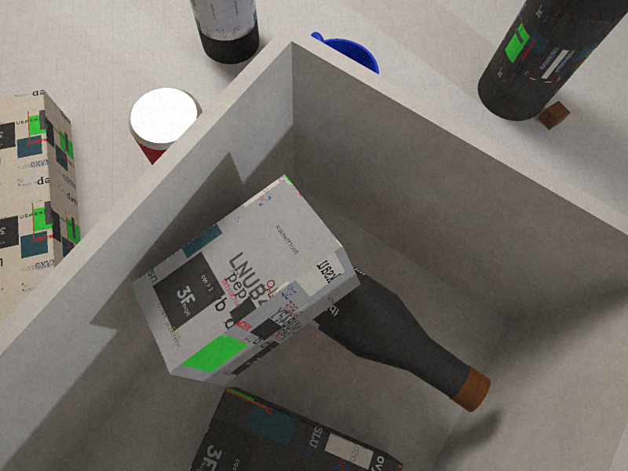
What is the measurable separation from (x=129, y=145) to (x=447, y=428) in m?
0.47

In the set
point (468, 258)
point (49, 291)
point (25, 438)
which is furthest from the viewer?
point (468, 258)

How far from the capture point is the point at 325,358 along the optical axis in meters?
0.42

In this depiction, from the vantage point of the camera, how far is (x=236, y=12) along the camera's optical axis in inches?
18.82

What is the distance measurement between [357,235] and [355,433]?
202 mm

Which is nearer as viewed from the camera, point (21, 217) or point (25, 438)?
point (25, 438)

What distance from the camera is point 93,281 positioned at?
9.66 inches

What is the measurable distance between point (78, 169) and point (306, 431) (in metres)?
0.39

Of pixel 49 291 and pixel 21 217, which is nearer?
pixel 49 291

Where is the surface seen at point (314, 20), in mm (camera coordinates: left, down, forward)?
(-1, -296, 578)

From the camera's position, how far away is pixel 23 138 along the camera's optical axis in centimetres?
43.4

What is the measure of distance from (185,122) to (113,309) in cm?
17.7

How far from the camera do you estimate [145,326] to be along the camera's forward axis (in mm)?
349

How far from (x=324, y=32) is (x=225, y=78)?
151mm

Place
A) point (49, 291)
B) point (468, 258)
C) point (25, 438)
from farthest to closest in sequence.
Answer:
1. point (468, 258)
2. point (25, 438)
3. point (49, 291)

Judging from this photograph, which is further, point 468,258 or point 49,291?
point 468,258

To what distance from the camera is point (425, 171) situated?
1.029 feet

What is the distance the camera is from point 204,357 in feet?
0.82

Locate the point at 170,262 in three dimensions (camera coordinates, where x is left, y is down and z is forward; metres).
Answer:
(0.092, 0.017, 0.271)

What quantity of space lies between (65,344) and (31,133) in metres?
0.29

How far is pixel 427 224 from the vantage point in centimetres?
37.6

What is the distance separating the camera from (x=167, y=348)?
0.25 m

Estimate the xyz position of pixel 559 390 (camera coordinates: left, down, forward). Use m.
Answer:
(-0.165, 0.104, 0.282)
